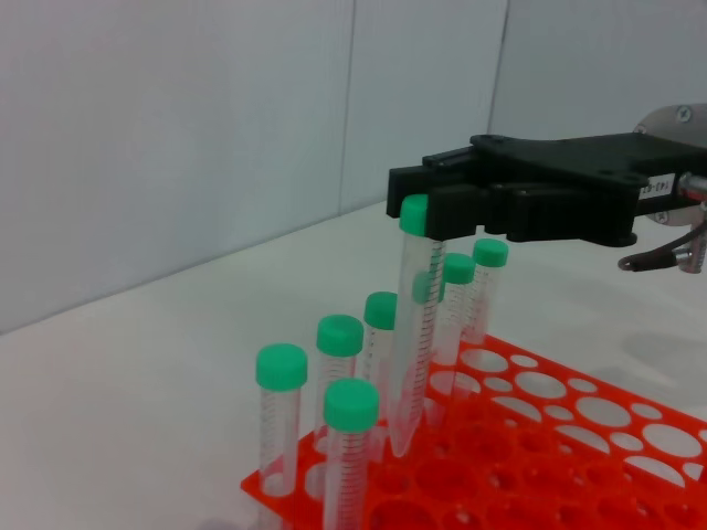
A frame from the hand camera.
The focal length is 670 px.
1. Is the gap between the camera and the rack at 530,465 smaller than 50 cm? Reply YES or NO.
YES
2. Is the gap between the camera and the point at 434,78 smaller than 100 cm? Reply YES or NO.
YES
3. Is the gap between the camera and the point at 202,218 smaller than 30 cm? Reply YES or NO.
NO
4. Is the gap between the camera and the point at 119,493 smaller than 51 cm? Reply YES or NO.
YES
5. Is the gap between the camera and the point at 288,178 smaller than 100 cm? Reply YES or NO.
YES
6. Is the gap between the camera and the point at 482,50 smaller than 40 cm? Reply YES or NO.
NO
